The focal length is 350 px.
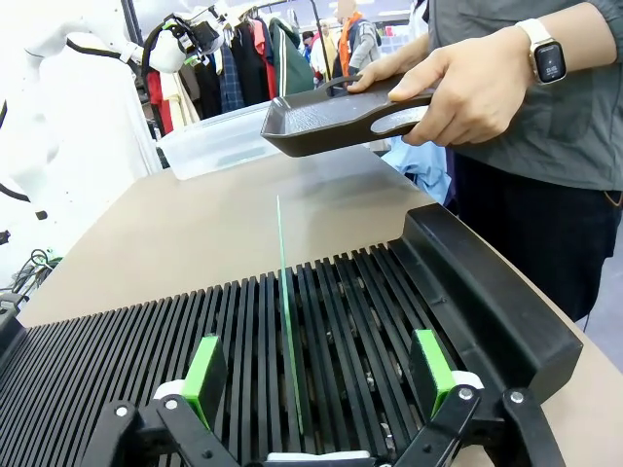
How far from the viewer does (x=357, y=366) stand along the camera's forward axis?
7.33 inches

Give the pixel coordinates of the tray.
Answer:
(335, 116)

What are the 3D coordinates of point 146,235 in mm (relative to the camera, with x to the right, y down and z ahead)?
(-254, -9, 498)

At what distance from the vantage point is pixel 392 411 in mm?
155

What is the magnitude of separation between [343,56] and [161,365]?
3.466 m

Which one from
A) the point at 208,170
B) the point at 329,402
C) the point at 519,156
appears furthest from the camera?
the point at 208,170

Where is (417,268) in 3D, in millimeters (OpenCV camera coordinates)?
(77, 19, 252)

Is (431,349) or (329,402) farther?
(329,402)

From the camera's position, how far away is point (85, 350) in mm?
243

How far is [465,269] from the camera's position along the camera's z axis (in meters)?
0.199

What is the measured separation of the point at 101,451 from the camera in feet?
0.241

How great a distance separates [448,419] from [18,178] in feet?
3.435

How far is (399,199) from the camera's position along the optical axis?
405mm

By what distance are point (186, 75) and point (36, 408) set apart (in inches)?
76.02

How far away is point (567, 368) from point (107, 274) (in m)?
0.474

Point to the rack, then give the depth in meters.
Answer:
(388, 293), 0.245 meters

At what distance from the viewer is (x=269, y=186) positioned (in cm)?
56.6

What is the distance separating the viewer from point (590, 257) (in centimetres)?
37.9

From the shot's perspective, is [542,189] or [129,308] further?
[542,189]
